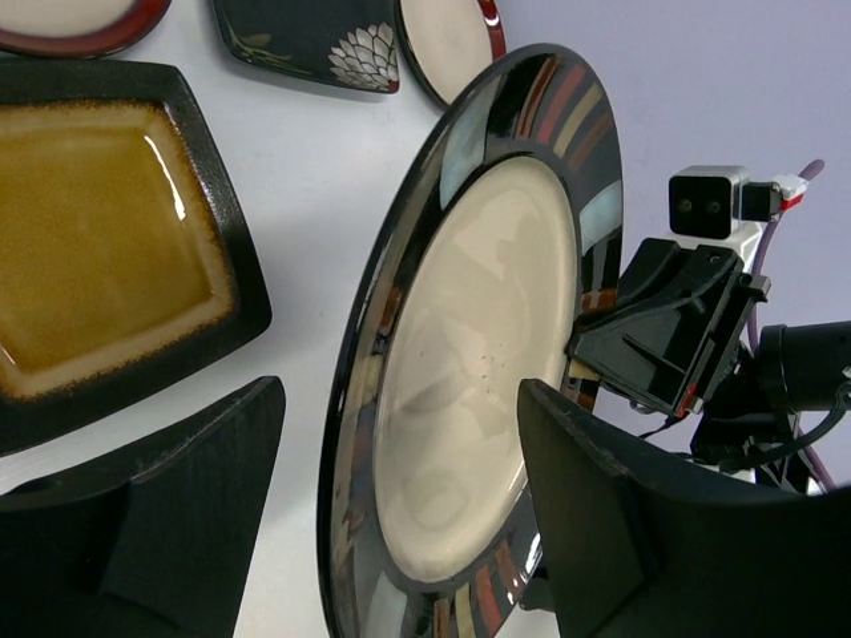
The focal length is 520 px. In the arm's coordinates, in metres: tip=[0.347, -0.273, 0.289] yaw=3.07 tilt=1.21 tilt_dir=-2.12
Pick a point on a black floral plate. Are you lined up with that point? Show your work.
Black floral plate: at (338, 43)
Going straight down, the gripper lands at: (400, 386)
Offset right in the picture ~ 0.179 m (measured parallel to the ground, though from here the point appears left of the landing spot)
Offset up in the picture ~ 0.304 m
Picture right, in the arm's axes = (cos(yaw), sin(yaw)) = (cos(3.07), sin(3.07)) = (-0.997, 0.072)
Picture up, in the arm's axes = (-sin(yaw), cos(yaw)) = (-0.072, -0.997)
Move = offset right * picture right + offset up * picture up = 0.179 * (-0.997, 0.072) + 0.304 * (-0.072, -0.997) = (-0.200, -0.290) m
Goal = tip + move = (0.347, -0.273) + (-0.200, -0.290) = (0.147, -0.563) m
Length of the move = sqrt((-0.200)**2 + (-0.290)**2) = 0.352 m
Lined up (within 0.02 m)? 0.352 >= 0.02, so no
